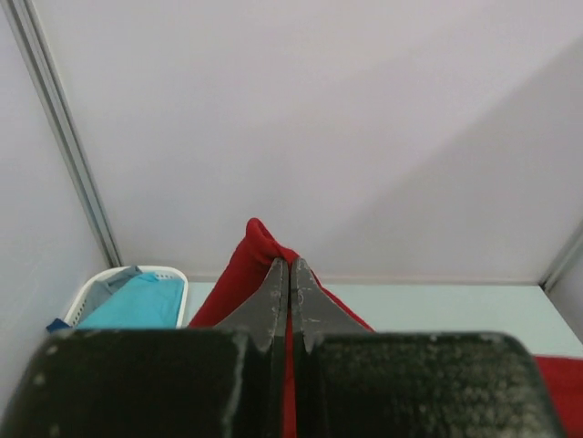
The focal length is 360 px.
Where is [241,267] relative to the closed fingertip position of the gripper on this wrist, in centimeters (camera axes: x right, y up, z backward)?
(-2.2, -0.3, -1.5)

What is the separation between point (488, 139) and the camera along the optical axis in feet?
2.413

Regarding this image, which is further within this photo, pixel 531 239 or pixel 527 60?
pixel 531 239

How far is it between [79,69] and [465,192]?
83.2 cm

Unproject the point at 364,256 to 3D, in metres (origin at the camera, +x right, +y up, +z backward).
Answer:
(0.185, -0.092, -0.938)

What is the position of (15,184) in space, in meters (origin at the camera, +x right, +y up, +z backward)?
(-0.470, 0.062, -0.592)

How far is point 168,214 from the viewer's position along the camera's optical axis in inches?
33.14

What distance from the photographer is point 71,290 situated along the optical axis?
2.513ft

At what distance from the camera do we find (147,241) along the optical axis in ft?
2.927

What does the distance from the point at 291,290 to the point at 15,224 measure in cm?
67.9

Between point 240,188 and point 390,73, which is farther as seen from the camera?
point 240,188

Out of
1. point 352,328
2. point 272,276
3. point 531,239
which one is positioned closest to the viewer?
point 352,328

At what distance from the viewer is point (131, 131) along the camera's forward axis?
0.710 m

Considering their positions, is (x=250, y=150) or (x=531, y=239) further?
(x=531, y=239)

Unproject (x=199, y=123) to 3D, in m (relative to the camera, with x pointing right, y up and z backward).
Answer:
(-0.189, 0.194, -0.703)

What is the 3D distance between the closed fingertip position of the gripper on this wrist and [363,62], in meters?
0.589

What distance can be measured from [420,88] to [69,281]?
0.822 metres

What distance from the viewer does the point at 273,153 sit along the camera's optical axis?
0.748m

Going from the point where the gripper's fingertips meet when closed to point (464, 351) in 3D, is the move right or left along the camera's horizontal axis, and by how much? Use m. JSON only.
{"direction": "right", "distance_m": 0.018}

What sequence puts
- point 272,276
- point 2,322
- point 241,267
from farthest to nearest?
point 2,322, point 241,267, point 272,276

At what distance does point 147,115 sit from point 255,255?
0.637 metres

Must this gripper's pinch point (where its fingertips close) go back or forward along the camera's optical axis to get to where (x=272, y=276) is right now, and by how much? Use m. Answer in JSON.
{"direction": "back", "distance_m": 0.032}

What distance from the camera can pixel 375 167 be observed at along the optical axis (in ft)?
2.532

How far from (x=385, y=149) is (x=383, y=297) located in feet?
1.323

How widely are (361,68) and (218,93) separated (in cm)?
26.8

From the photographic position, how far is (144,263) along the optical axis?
940 mm

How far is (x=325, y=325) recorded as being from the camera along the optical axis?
0.079 meters
